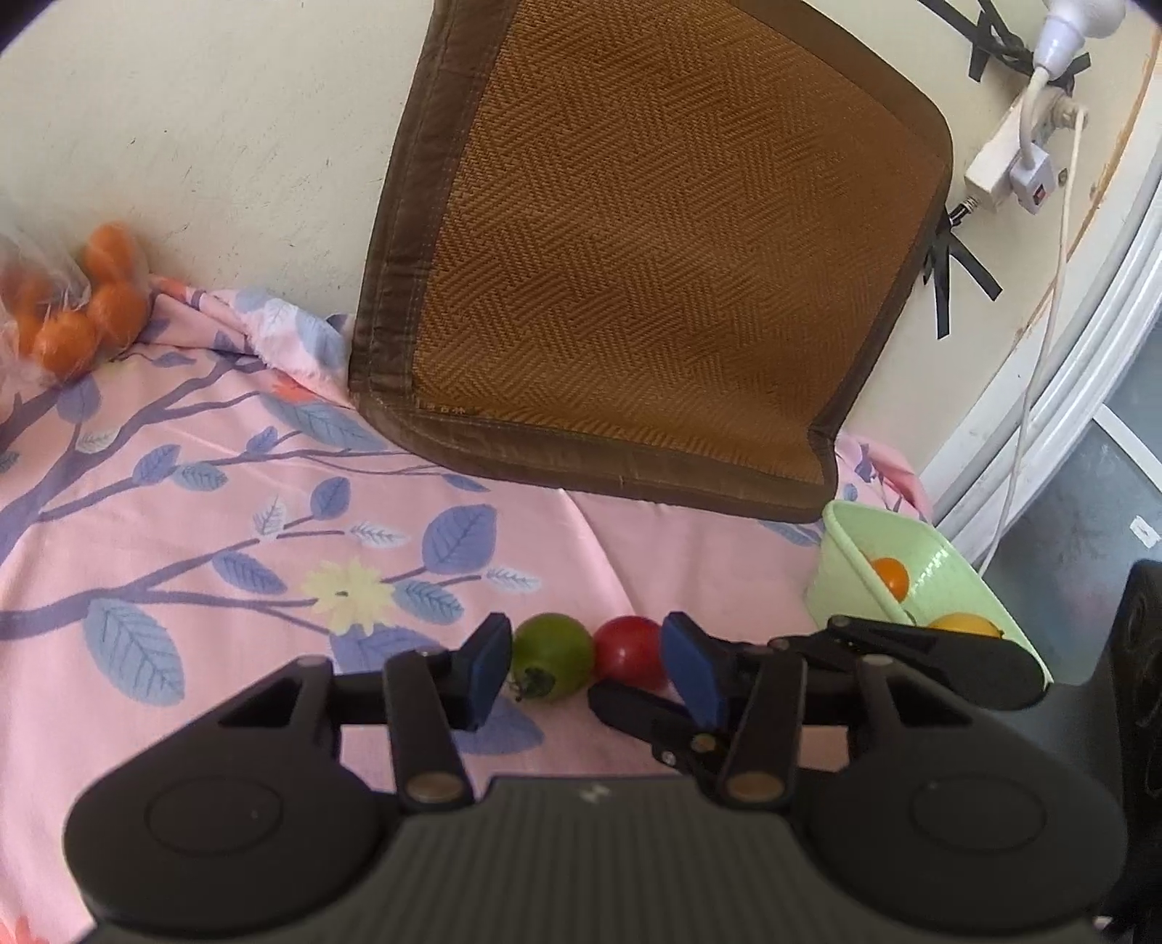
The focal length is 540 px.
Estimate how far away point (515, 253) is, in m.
0.28
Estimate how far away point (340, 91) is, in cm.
19.6
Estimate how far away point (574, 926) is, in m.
0.04
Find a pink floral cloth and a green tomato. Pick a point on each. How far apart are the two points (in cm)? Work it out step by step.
Pink floral cloth: pixel (203, 522), depth ≈ 15.8 cm
Green tomato: pixel (550, 643), depth ≈ 16.2 cm
Offset across the image ≈ 13.2 cm
Depth offset = 16.2 - 15.8 = 0.4 cm
Distance = sqrt(offset across the image^2 + depth offset^2) = sqrt(13.2^2 + 0.4^2) = 13.2 cm
